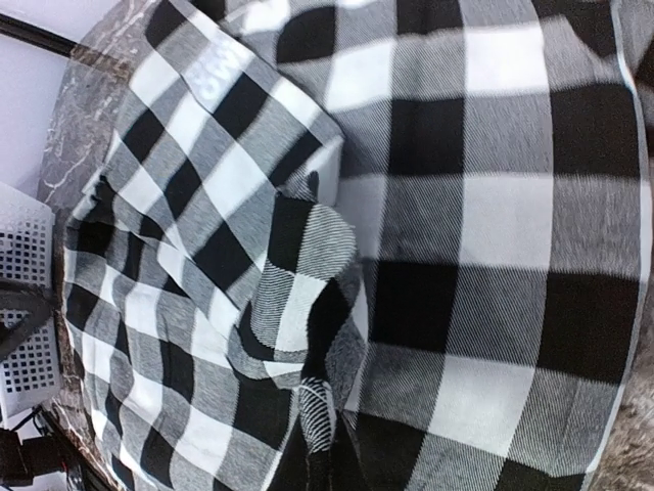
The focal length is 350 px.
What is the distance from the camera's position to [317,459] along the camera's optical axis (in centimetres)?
6.8

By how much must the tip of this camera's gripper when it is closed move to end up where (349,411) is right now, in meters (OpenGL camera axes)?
(0.016, -0.032, -0.070)

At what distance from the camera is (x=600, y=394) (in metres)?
0.090

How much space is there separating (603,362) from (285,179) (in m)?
0.177

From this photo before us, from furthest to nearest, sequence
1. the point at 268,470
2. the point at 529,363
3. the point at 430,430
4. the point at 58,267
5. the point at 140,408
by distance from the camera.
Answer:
the point at 58,267, the point at 140,408, the point at 268,470, the point at 430,430, the point at 529,363

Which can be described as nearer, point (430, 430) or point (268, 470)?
point (430, 430)

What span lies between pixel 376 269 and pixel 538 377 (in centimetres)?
8.7

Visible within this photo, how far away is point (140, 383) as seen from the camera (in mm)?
247

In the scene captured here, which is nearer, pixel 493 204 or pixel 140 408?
pixel 493 204

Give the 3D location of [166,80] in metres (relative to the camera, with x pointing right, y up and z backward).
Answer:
(-0.127, 0.139, -0.252)

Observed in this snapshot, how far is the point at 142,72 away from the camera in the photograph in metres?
0.251

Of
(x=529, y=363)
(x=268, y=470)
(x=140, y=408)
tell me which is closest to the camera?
(x=529, y=363)

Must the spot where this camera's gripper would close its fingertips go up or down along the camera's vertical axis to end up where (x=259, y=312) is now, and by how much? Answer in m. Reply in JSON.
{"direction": "up", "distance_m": 0.024}

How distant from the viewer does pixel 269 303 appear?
0.141m

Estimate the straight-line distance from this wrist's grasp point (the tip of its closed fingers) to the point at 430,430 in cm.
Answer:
7.3

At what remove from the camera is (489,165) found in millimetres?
136

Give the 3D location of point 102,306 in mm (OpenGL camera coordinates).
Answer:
(-208, -58, -291)

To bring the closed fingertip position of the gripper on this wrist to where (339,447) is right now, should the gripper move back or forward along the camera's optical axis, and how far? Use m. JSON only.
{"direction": "back", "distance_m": 0.022}

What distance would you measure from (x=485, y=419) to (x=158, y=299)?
0.720 feet

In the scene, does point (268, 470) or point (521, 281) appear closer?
point (521, 281)

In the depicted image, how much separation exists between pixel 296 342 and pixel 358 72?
0.142m

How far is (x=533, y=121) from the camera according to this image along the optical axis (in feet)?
0.409

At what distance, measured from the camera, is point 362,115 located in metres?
0.170

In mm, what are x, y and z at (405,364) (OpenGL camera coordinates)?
(40, -54, -150)

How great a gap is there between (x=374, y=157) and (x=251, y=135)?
0.085 meters

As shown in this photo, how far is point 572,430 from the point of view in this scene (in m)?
0.093

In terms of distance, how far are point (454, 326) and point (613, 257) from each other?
0.241ft
